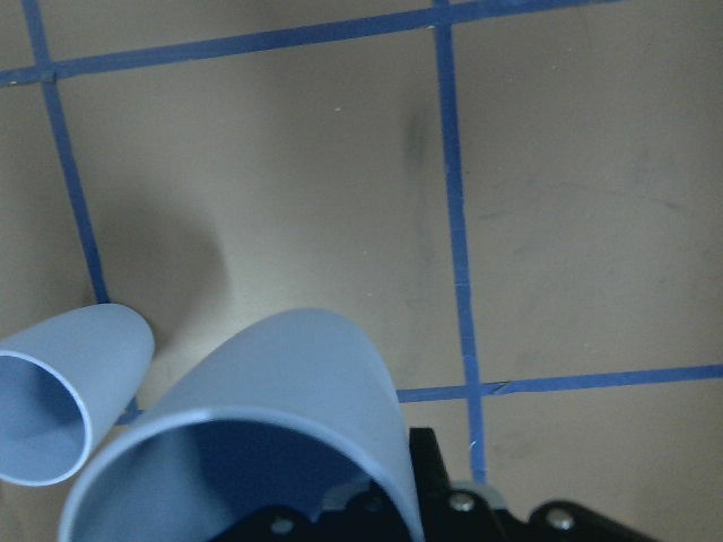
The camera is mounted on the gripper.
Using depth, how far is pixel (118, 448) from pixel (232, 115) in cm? The distance of pixel (118, 448) from pixel (232, 115) is about 24.0 cm.
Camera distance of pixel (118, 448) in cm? Relative to the camera, pixel (118, 448) sits at a depth of 12.1 cm.
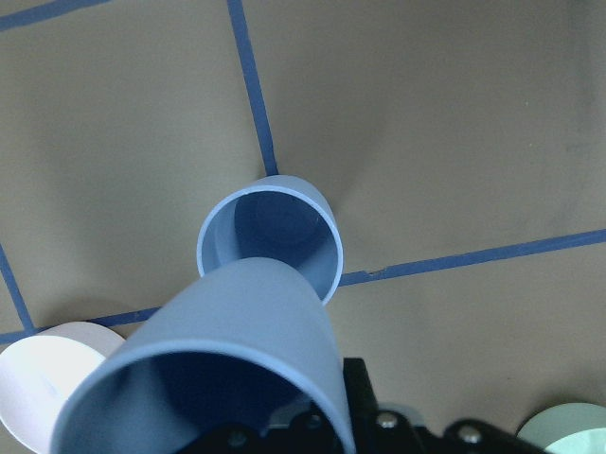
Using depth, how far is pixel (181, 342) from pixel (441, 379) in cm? The distance of pixel (181, 342) from pixel (441, 379) is about 29.7 cm.
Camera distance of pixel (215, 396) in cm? Relative to the camera, pixel (215, 396) sits at a depth of 18.6 cm.
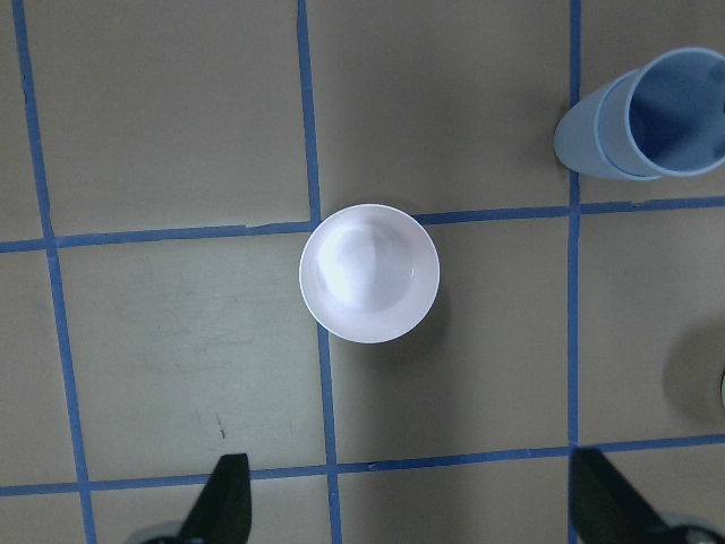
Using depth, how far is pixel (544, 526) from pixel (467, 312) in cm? The distance of pixel (544, 526) from pixel (467, 312) is about 24.0 cm.
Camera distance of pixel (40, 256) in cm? Relative to the camera, pixel (40, 256) sits at a depth of 47.4 cm.
